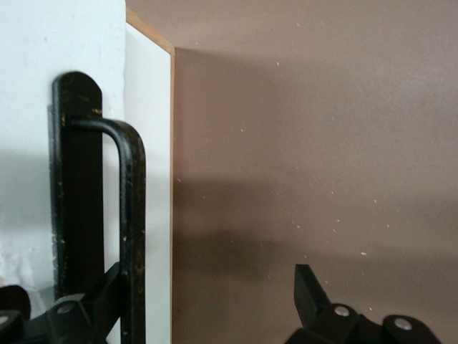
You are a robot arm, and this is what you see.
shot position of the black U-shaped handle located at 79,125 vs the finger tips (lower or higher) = higher
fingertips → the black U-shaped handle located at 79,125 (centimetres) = 11.1
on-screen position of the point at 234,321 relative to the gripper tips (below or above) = below
